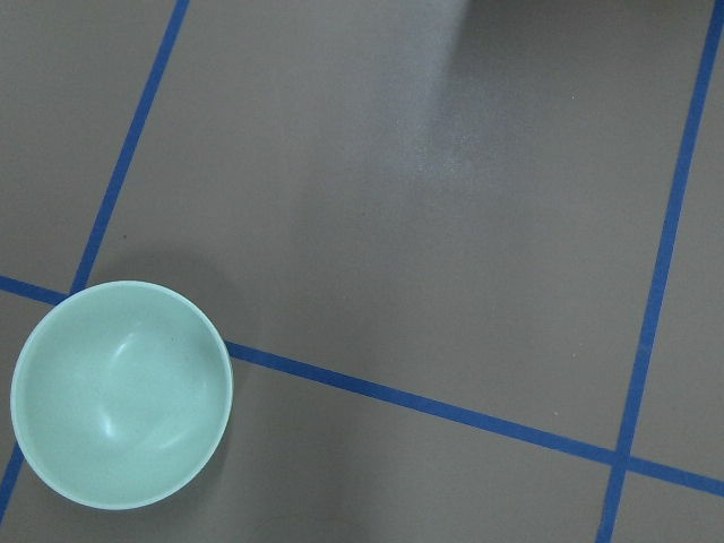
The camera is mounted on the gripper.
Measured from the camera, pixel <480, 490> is 0.357 m away.
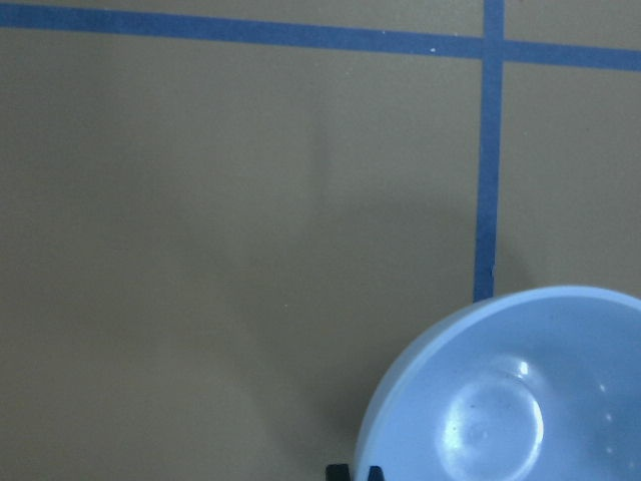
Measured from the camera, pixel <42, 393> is 0.205 m away.
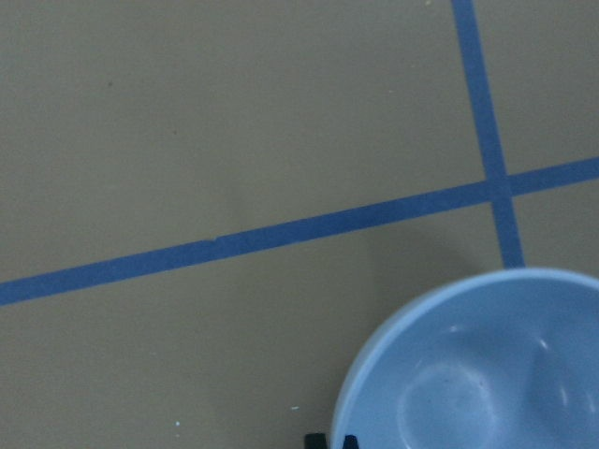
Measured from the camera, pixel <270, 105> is 0.197 m away.
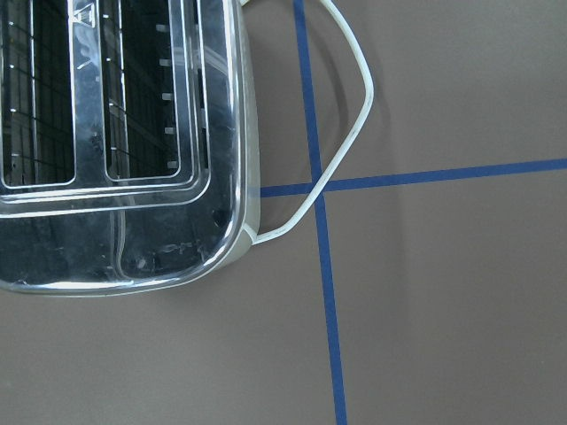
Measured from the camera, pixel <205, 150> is 0.213 m away.
